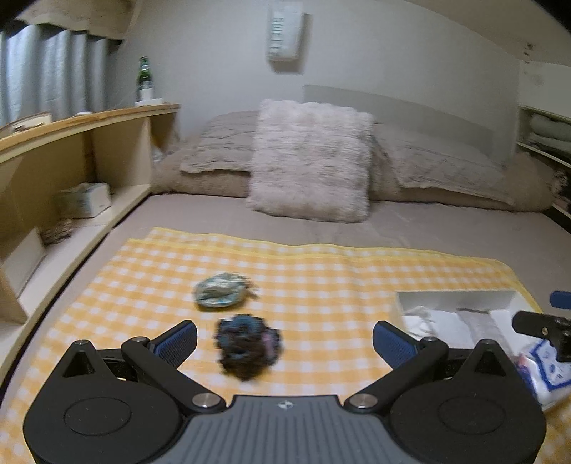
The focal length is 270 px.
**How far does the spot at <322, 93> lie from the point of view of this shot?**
101.0 cm

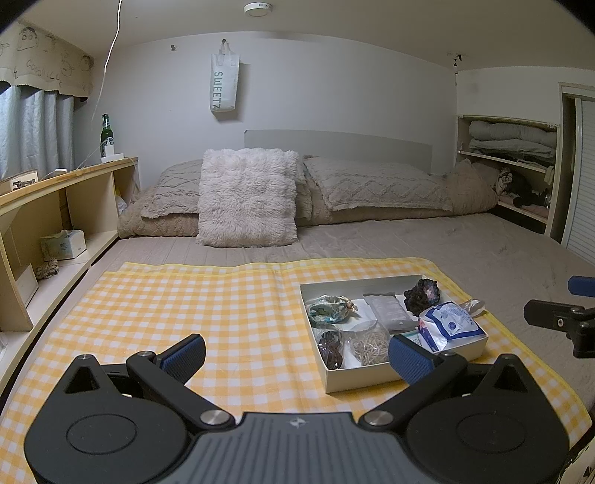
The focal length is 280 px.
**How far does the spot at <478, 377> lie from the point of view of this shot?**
8.0 cm

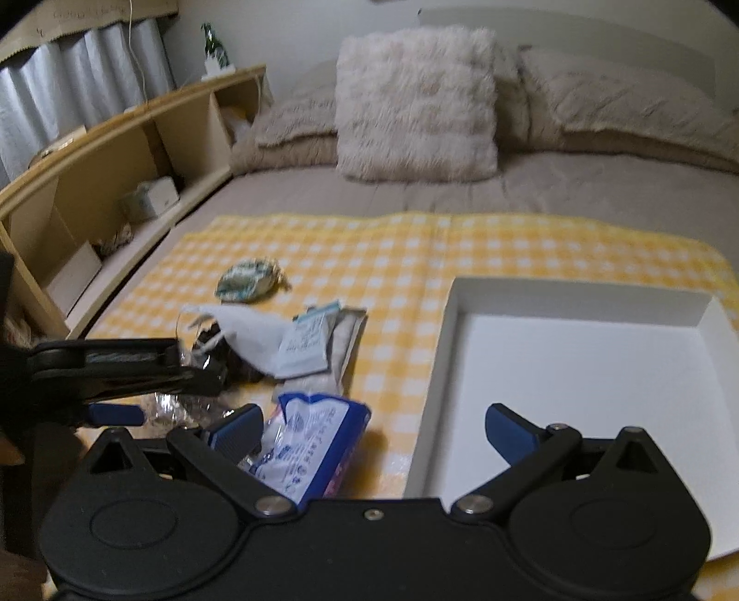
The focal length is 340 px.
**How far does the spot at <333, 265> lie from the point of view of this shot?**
48.9 cm

